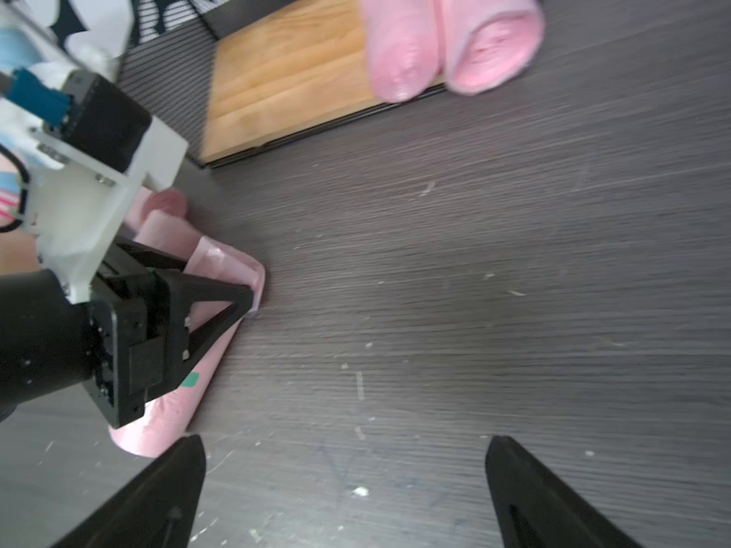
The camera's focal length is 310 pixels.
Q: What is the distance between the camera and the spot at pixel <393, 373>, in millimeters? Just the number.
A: 193
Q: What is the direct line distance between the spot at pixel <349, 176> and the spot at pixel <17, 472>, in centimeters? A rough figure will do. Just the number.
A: 43
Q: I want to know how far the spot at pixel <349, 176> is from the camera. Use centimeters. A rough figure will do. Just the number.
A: 25
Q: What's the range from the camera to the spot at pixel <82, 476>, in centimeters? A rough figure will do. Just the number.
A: 26
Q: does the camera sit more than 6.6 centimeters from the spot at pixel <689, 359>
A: yes
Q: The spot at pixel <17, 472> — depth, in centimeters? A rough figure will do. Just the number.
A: 29
